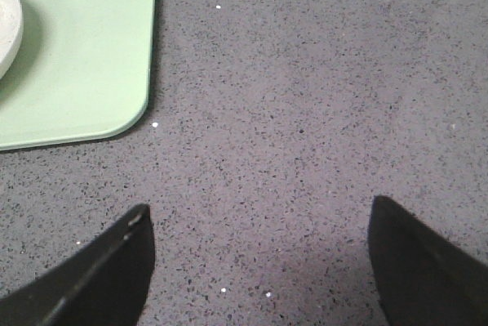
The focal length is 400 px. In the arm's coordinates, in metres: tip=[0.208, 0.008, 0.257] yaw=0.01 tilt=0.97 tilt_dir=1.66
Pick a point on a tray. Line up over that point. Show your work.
Tray: pixel (82, 32)
Going straight down, the gripper lands at: (301, 319)
Error right in the image ≈ -0.192 m
Error up in the image ≈ 0.254 m
Image right, in the arm's axes = (cos(yaw), sin(yaw)) = (cos(0.01), sin(0.01)) = (1.000, 0.010)
Image up, in the arm's axes = (-sin(yaw), cos(yaw)) = (-0.010, 1.000)
Move = error right · image right + error up · image up = -0.192 · (1.000, 0.010) + 0.254 · (-0.010, 1.000) = (-0.195, 0.252) m
Goal = tip + move = (0.208, 0.008) + (-0.195, 0.252) = (0.013, 0.260) m
Distance to move = √((-0.195)² + 0.252²) = 0.319 m
Already lined up (within 0.02 m)? 0.319 ≥ 0.02, so no
